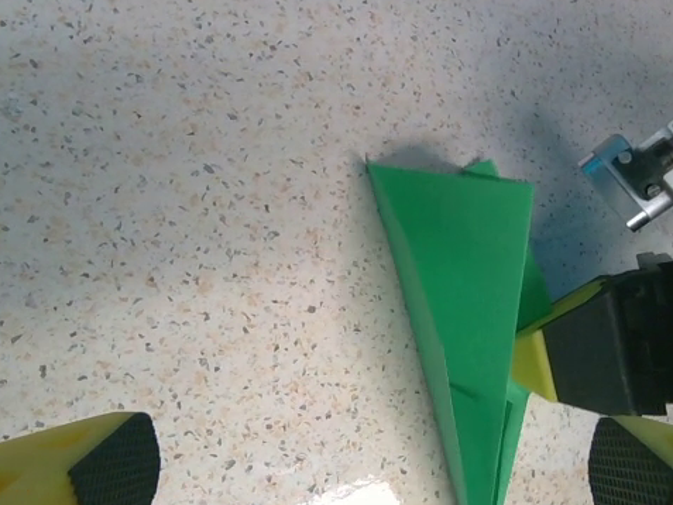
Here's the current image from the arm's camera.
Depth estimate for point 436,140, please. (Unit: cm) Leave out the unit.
28.8

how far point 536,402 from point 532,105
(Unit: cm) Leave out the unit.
17.4

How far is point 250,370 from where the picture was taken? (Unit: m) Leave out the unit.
0.229

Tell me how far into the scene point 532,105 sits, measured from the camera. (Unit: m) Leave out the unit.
0.325

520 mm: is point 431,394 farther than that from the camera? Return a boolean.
False

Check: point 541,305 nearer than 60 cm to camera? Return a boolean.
True

